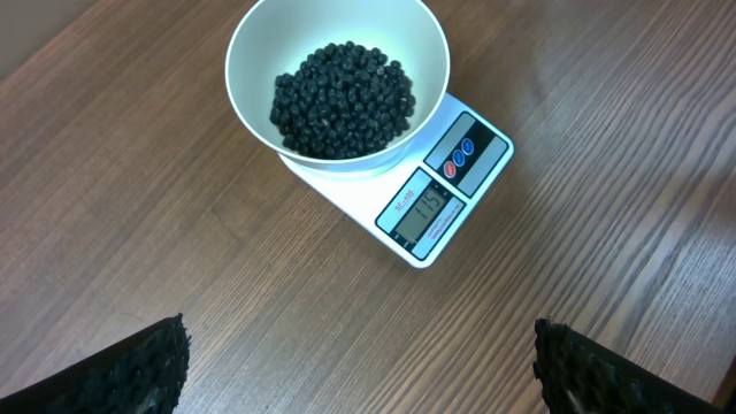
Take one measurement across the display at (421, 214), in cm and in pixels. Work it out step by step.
Real span ≈ 5.1 cm
Edges: (405, 237), (437, 192)
Span in the image = √((437 - 405)² + (237 - 192)²) = 55 px
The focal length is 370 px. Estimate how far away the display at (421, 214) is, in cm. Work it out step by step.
Depth = focal length × real span / span in the image = 370 × 5.1 / 55 = 34.3 cm
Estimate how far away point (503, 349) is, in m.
0.32
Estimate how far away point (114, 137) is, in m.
0.38
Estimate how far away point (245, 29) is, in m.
0.29
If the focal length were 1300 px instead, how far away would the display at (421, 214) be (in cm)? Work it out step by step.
Depth = focal length × real span / span in the image = 1300 × 5.1 / 55 = 120.5 cm
